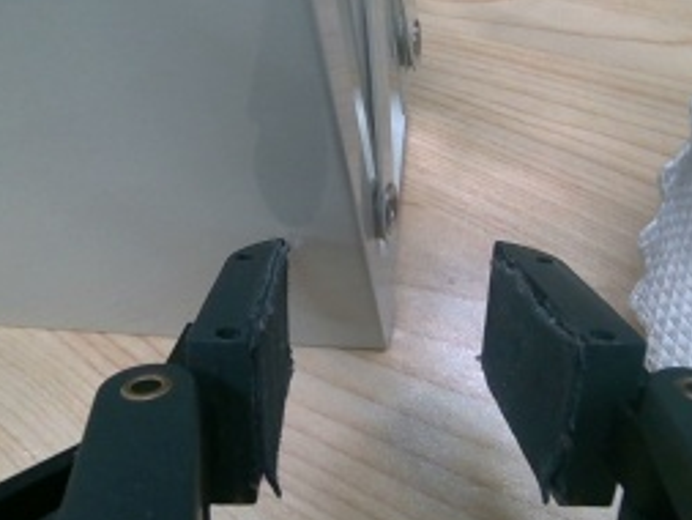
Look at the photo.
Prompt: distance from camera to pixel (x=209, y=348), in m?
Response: 0.072 m

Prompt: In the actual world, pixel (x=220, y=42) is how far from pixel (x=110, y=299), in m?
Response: 0.081 m

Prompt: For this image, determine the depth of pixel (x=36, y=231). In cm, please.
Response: 11.4 cm

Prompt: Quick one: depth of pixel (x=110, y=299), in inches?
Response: 5.3 in

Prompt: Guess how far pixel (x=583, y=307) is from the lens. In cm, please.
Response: 8.0 cm

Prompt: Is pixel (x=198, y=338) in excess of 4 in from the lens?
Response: nope

